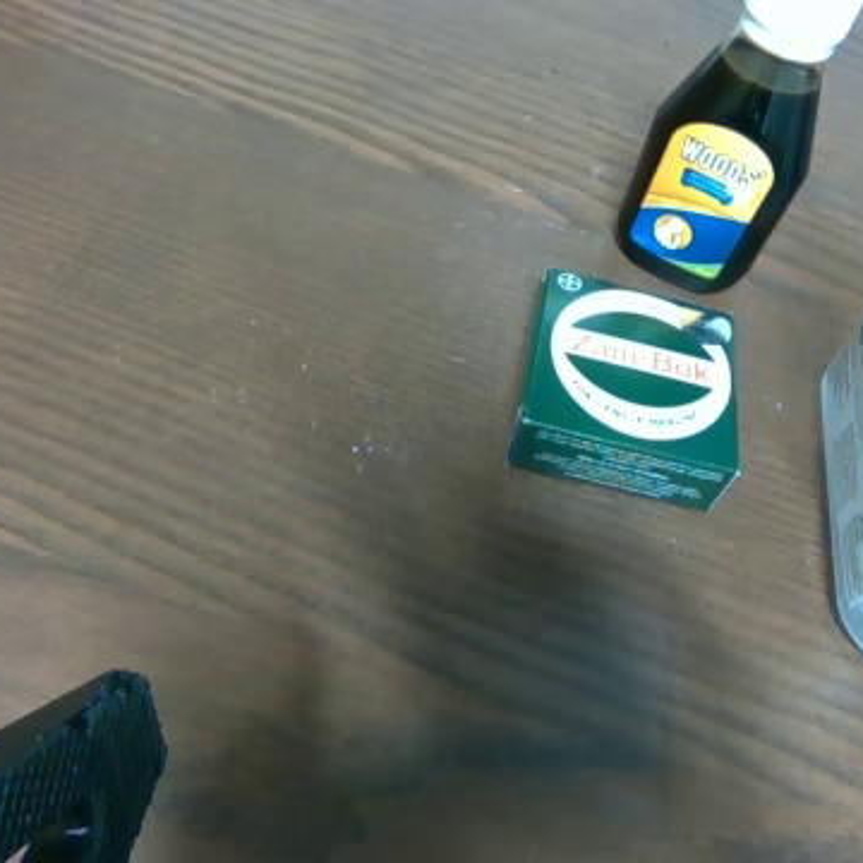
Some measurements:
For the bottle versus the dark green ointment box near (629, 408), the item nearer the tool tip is the dark green ointment box.
